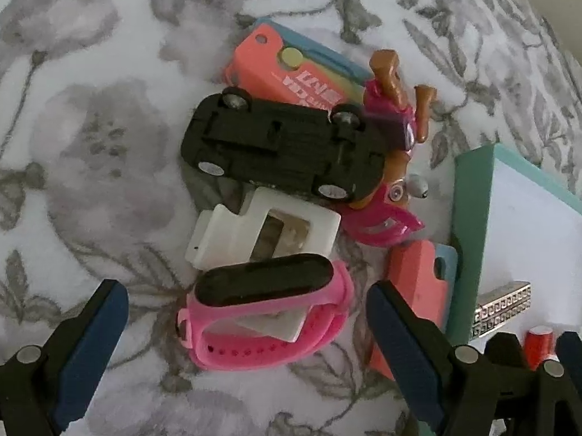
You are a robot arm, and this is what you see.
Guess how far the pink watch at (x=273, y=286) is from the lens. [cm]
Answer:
10.2
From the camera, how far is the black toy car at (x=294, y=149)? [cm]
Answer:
12.0
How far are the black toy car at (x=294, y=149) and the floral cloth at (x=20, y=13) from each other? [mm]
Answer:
149
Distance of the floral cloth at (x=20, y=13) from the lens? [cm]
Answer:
12.8
